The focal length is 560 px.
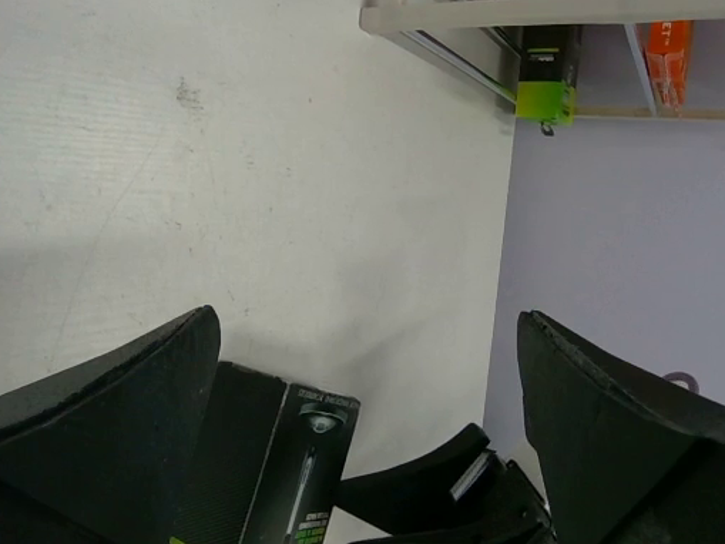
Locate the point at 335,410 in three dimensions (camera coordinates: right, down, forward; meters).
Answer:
(-0.017, 0.089, 0.363)

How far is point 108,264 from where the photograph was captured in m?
0.269

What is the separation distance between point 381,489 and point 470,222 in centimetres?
39.4

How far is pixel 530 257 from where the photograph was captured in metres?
0.876

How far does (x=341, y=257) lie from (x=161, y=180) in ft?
0.606

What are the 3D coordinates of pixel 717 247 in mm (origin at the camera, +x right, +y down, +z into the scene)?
(490, -34, 745)

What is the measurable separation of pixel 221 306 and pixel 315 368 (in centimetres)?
12.3

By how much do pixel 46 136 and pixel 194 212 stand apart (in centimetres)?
8.8

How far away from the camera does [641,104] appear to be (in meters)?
0.722

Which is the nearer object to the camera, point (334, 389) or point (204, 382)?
point (204, 382)

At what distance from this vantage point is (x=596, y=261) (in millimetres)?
827

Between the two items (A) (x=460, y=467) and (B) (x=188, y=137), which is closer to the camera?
(B) (x=188, y=137)

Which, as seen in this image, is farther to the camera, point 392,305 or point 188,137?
point 392,305

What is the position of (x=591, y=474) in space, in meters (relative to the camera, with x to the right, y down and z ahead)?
(0.039, 0.034, 0.094)

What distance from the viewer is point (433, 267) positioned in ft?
2.027

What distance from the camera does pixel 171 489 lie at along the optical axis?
0.391ft

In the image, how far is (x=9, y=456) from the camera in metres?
0.070

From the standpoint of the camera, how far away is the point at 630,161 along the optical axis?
785 millimetres

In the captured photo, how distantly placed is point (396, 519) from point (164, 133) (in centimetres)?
29.8

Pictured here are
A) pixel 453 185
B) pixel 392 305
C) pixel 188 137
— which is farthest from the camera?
pixel 453 185

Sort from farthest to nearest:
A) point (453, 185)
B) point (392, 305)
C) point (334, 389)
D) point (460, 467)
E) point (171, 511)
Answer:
point (453, 185) > point (392, 305) > point (334, 389) > point (460, 467) > point (171, 511)

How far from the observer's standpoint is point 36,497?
0.246ft

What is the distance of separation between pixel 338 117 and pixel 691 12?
0.237 m
